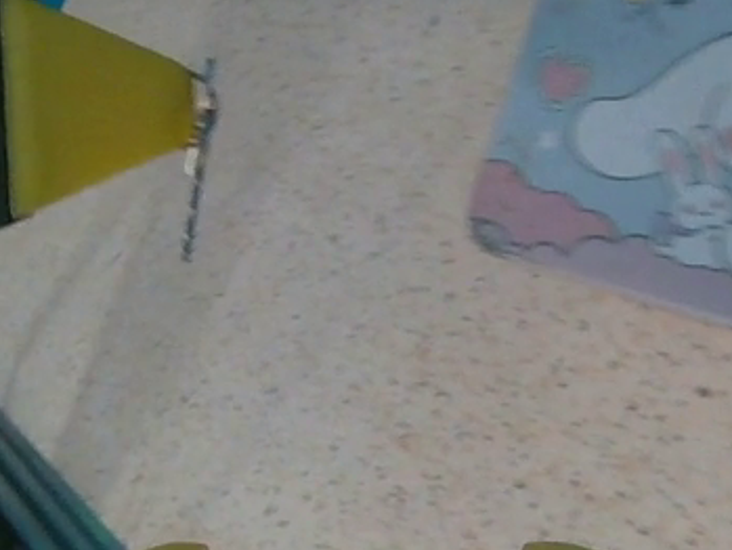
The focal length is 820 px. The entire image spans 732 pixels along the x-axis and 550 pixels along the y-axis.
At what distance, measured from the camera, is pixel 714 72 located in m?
0.19

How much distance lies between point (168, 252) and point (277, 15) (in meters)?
0.14

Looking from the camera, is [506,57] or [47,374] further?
[47,374]

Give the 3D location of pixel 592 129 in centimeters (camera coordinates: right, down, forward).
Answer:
(5.7, -3.7, 20.9)

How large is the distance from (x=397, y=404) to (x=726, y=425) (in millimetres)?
127

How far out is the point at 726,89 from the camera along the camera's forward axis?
0.19 metres

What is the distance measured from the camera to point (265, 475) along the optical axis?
0.37 m

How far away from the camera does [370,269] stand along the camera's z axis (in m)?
0.35

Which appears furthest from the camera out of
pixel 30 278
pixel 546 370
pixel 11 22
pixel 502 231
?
pixel 30 278

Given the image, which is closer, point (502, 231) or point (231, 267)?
point (502, 231)

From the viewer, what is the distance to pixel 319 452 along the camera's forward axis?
1.153 feet

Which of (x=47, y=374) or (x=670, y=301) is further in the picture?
(x=47, y=374)

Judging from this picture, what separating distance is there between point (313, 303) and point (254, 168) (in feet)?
0.30

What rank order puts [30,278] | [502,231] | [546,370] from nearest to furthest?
[502,231] < [546,370] < [30,278]

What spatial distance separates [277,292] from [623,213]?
0.22 m

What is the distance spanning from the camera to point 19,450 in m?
0.53

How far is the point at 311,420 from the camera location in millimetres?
359

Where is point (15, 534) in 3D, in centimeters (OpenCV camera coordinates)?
(-21.9, 16.2, 50.5)

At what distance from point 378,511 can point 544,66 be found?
0.18m

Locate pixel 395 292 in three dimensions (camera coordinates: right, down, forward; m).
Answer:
(0.012, 0.007, 0.341)

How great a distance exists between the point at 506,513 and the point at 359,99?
0.20 m

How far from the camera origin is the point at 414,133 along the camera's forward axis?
35.3 cm

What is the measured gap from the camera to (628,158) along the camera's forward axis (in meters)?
0.20
